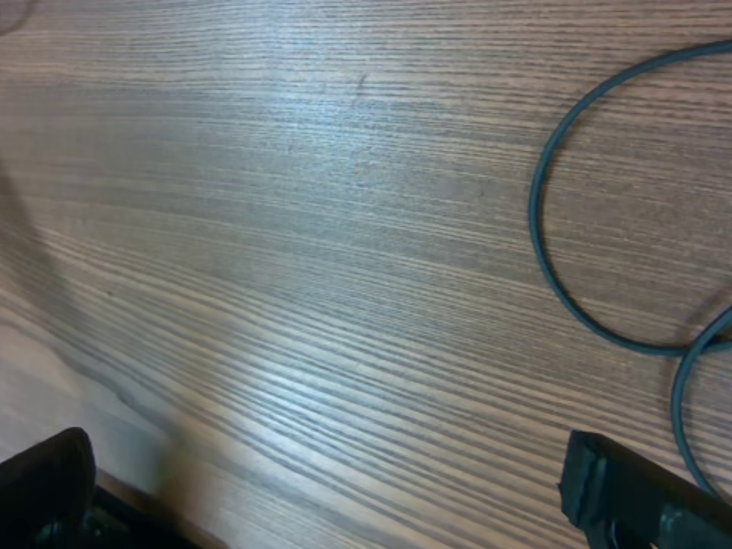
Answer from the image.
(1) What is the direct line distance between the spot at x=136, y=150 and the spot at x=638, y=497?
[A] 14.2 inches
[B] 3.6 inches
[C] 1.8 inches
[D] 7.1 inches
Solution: A
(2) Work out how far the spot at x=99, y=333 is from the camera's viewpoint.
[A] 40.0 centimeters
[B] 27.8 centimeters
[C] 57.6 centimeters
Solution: A
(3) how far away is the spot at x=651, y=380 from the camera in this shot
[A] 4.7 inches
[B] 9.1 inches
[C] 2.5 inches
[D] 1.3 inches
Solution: B
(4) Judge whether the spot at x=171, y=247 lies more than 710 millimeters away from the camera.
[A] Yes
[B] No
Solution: B
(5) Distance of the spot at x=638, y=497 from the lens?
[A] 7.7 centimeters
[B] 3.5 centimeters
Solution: A
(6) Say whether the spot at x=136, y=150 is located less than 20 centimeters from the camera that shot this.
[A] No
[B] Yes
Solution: A
